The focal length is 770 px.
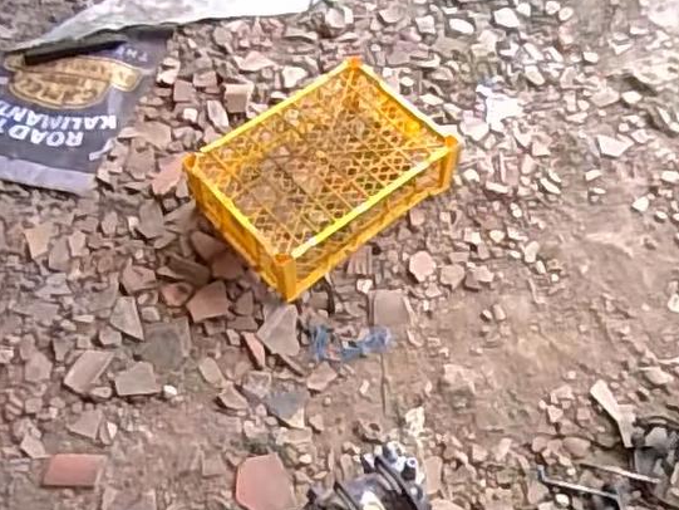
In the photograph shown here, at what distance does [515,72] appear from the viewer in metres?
1.776

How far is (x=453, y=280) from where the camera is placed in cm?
148.6

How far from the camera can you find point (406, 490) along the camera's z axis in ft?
3.672

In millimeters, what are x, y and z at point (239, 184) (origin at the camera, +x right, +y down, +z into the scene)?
(-189, -134, 1455)

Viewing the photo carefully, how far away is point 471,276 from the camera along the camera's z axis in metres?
1.486

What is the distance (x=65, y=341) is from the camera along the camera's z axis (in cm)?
142.1

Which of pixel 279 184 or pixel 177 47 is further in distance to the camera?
pixel 177 47

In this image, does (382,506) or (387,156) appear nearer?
(382,506)

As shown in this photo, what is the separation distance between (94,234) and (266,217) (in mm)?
369

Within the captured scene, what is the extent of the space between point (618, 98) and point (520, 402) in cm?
77.7

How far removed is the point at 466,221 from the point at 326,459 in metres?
0.552

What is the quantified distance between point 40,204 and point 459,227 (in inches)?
33.64

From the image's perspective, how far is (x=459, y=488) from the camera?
1270 millimetres

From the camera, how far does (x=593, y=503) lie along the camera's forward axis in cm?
124.4

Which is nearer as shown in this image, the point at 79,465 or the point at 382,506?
the point at 382,506

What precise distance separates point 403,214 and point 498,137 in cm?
31.1

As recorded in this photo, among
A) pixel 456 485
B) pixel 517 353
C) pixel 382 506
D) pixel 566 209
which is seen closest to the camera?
pixel 382 506

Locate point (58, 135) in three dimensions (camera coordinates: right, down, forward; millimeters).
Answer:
(-605, -259, 1660)

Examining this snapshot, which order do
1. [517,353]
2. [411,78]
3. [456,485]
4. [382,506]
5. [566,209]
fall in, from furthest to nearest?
1. [411,78]
2. [566,209]
3. [517,353]
4. [456,485]
5. [382,506]

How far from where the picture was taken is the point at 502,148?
1.652m

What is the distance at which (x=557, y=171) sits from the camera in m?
1.627

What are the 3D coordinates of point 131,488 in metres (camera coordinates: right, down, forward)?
(-0.336, 0.375, 1.264)

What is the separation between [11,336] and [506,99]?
1.135 meters
